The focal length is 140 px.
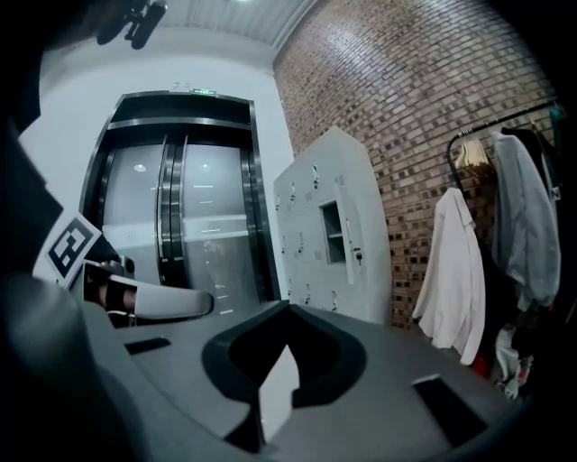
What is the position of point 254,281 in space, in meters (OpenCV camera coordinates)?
(-0.380, 0.598, 1.452)

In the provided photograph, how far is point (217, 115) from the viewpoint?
1.505 metres

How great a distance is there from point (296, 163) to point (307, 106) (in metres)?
1.186

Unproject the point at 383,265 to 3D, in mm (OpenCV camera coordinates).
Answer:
(655, 254, 810)

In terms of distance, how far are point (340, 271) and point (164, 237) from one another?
156.1 cm

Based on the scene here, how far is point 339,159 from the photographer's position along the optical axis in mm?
762

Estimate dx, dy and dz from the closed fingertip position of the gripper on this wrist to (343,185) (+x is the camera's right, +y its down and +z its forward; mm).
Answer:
(335, -314, 658)

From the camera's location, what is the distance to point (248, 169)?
5.449ft

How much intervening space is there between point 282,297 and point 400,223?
1286 mm

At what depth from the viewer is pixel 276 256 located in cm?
140.8

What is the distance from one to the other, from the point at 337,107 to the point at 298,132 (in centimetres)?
70.5

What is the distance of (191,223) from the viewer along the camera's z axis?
49.39 inches

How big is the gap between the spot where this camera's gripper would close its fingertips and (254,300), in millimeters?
1548

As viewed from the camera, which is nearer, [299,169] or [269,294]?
[299,169]

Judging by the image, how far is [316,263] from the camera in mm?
1006

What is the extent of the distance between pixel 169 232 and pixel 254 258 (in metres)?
0.932

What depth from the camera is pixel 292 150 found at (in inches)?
73.43

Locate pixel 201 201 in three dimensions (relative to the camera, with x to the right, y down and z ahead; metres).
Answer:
(-0.952, -0.298, 1.331)

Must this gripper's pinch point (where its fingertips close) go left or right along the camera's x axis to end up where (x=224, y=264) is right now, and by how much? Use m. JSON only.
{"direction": "left", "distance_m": 0.668}

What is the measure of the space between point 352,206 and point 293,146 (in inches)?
63.51

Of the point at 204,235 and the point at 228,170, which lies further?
the point at 228,170

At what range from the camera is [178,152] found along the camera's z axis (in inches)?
47.78

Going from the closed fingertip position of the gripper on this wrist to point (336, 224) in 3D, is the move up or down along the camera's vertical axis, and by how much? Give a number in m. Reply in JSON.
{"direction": "up", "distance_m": 0.089}

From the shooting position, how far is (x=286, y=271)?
1.391m

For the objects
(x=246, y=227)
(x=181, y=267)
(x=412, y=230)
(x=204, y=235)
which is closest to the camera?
(x=412, y=230)

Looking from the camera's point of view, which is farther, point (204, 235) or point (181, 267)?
point (204, 235)

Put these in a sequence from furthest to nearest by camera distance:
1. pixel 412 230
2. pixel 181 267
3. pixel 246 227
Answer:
pixel 246 227, pixel 181 267, pixel 412 230
